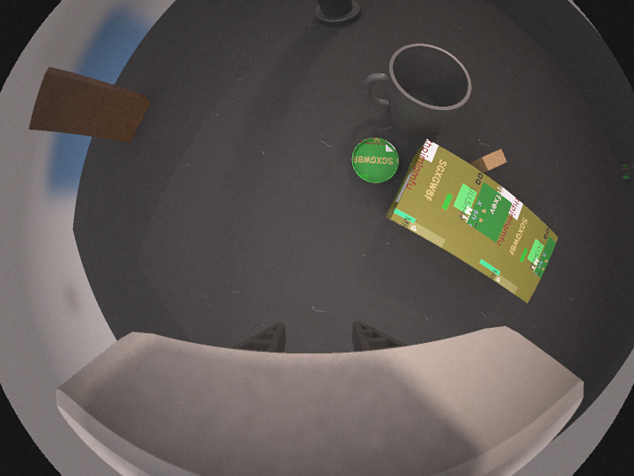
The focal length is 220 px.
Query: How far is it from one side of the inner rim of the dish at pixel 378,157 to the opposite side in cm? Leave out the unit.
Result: 6.4
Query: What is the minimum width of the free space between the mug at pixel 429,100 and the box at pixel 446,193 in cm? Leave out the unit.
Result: 2.6
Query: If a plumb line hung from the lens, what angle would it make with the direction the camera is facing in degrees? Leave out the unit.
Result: 16
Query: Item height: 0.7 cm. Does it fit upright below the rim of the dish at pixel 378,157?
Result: Yes.
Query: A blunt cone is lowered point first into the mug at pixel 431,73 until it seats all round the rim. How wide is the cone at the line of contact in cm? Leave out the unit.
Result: 8.6
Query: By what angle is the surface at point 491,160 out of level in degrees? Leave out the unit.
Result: 0
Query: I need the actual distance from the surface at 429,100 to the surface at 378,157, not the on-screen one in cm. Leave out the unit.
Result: 13.1
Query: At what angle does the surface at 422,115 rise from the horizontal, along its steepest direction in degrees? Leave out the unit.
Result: 89
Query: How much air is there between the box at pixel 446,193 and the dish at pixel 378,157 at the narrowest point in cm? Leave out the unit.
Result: 1.5
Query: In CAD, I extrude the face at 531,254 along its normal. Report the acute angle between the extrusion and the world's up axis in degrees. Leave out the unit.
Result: 0
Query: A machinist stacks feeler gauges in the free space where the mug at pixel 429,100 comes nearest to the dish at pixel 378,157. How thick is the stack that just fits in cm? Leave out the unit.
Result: 3.0
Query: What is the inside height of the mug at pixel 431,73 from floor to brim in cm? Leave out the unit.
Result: 10.6
